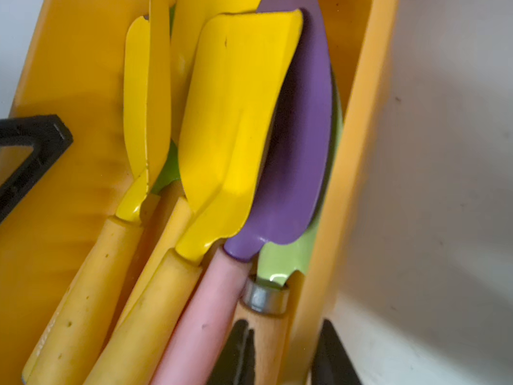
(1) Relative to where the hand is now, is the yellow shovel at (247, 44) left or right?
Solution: Left
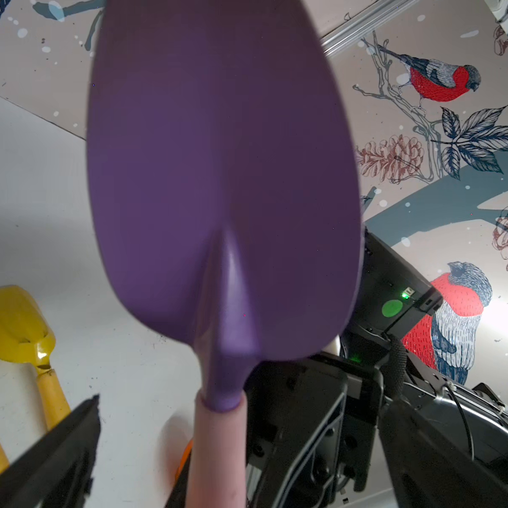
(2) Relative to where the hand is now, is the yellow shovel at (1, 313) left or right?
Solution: Left
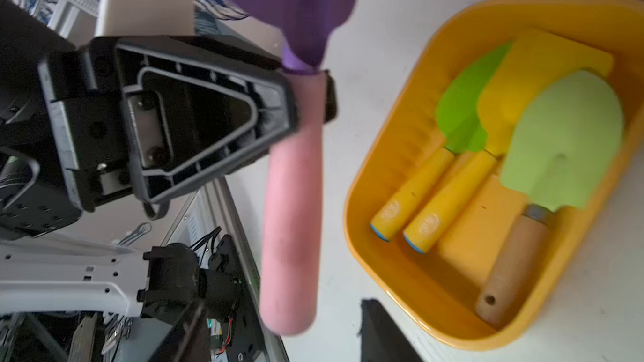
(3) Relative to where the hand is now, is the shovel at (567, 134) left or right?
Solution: Right
